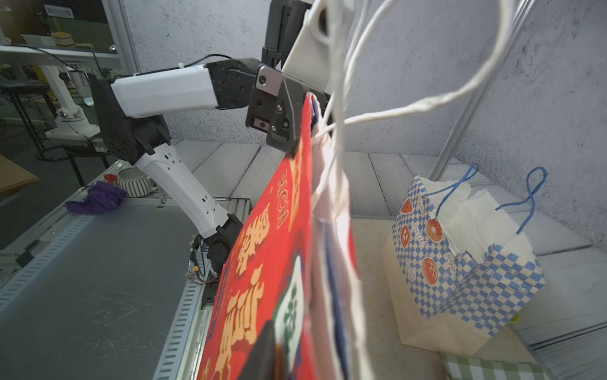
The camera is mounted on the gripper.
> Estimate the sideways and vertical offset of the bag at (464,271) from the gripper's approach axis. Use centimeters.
In gripper coordinates, pointing the fingers straight at the bag at (464,271) calls for a shift of 26.4 centimeters to the right and 15.7 centimeters down.
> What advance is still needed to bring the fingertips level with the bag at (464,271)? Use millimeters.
It's 199 millimeters.
